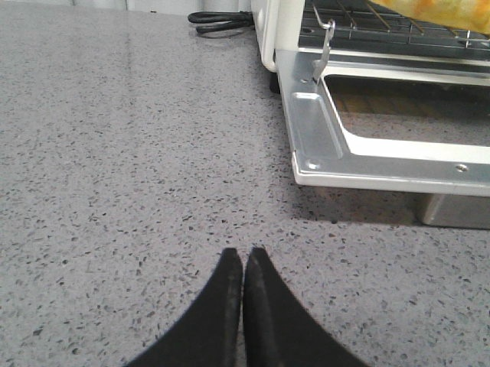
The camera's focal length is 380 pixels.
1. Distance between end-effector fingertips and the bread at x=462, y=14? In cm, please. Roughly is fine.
~24 cm
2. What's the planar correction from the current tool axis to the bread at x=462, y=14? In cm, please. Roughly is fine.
15 cm right / 8 cm up
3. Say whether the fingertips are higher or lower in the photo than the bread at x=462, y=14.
lower
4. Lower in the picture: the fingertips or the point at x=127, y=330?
the point at x=127, y=330
